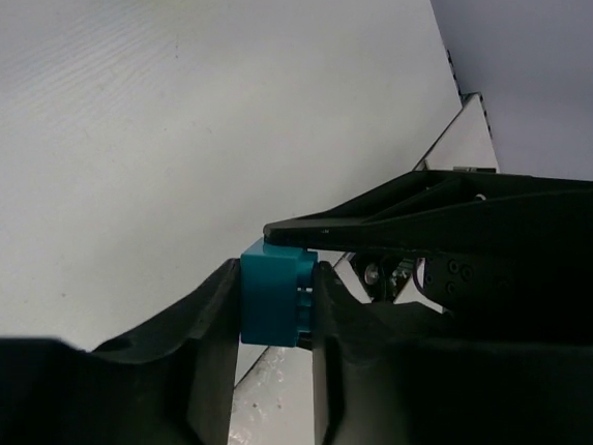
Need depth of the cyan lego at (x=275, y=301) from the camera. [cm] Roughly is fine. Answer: 14 cm
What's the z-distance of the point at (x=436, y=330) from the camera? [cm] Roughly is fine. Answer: 16 cm
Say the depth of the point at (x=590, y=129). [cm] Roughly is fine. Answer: 61 cm
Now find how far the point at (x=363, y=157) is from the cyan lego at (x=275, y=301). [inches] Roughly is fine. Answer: 16 in
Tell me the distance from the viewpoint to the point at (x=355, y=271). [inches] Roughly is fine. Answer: 20 in
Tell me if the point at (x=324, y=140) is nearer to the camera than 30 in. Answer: Yes
